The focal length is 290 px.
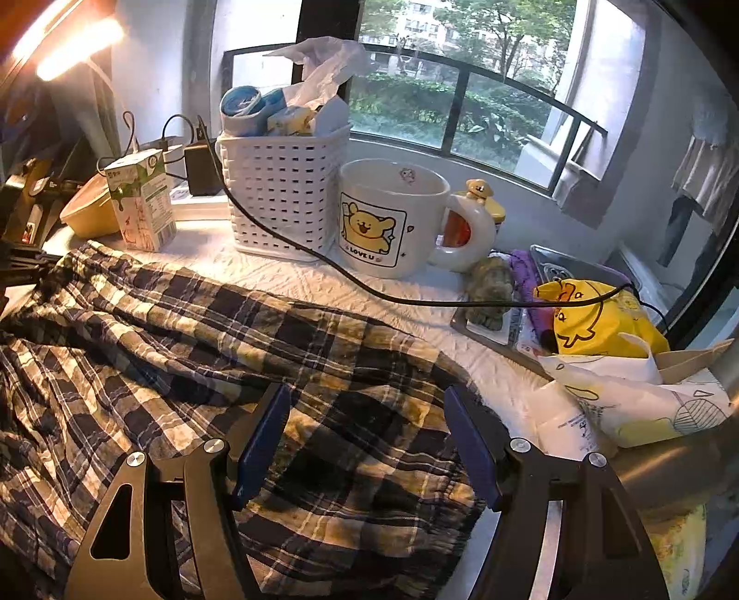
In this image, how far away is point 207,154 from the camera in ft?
0.816

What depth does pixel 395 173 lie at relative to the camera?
0.263 meters

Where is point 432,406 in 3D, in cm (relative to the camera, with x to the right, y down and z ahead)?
(3.5, 4.8, 14.4)

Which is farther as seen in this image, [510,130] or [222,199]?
[510,130]

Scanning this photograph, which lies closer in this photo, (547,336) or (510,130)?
(547,336)

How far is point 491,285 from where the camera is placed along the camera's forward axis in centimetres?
19.2

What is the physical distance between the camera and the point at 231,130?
0.165 metres

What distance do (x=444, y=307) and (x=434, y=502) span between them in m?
0.162

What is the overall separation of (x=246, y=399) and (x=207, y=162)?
0.278 metres

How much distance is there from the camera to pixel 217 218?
290 mm

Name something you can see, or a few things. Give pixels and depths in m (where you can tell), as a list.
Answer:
- white basket (281,194): 0.206 m
- tray (499,344): 0.203 m
- black cable (414,302)
- bear mug (393,216): 0.207 m
- pants (208,350): 0.152 m

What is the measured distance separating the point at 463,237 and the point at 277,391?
0.725ft

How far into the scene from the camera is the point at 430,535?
3.61 inches

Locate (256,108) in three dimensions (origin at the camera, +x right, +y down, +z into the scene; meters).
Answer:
(-0.082, -0.155, 0.158)

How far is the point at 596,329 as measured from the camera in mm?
148

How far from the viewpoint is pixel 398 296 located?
0.236 m

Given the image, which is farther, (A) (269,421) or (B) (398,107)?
(B) (398,107)

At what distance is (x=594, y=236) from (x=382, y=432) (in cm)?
207.9
